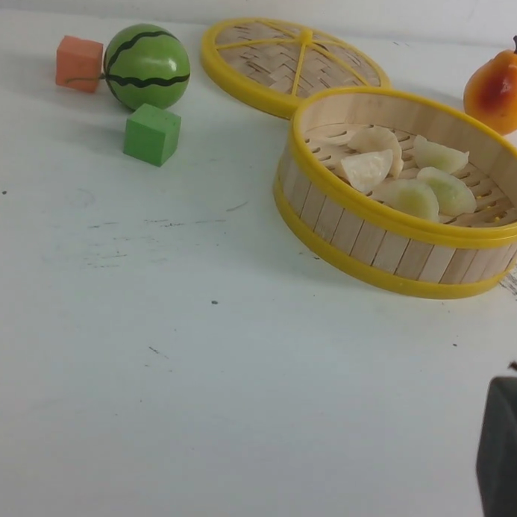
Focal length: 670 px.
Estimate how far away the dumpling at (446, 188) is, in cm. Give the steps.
True size ≈ 4.9 cm
Endpoints: (431, 167), (463, 213)
Size in the image = √((463 - 431)² + (213 - 167)²) = 56 px
Depth = focal length · true size / size in the image = 670 · 4.9 / 56 = 58.6 cm
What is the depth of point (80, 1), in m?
0.768
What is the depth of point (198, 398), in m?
0.398
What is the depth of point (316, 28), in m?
0.903
